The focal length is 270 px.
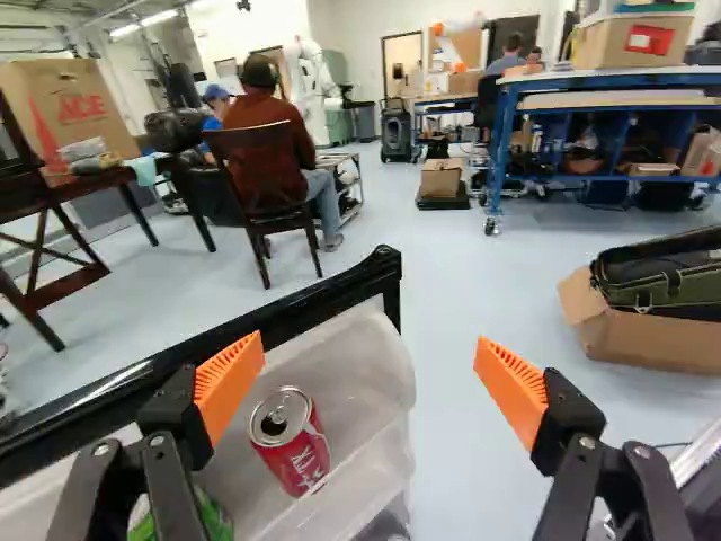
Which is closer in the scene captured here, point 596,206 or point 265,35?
point 596,206

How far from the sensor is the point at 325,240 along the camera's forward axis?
2.143 metres

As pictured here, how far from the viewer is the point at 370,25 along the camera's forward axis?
556.0cm

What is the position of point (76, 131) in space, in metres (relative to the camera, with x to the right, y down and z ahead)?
(-1.792, -0.915, 1.559)

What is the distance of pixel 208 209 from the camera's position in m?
2.614

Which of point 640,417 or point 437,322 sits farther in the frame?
point 437,322

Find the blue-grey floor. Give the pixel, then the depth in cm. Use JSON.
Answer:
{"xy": [445, 451], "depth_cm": 87.0}

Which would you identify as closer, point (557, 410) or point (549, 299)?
point (557, 410)

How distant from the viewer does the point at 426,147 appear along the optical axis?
449.1 centimetres

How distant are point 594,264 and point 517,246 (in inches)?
37.10

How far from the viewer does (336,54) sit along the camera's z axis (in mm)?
5616

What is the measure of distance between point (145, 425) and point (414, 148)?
494.6cm

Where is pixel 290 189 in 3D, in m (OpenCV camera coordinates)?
(-0.463, -0.523, 1.527)

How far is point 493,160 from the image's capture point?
2324mm

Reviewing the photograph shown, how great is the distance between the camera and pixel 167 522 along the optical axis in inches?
3.00

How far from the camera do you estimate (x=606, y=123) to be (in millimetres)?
1827

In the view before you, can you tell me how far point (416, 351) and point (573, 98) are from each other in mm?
1767

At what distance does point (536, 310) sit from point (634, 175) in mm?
1267

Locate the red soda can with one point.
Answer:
(302, 457)
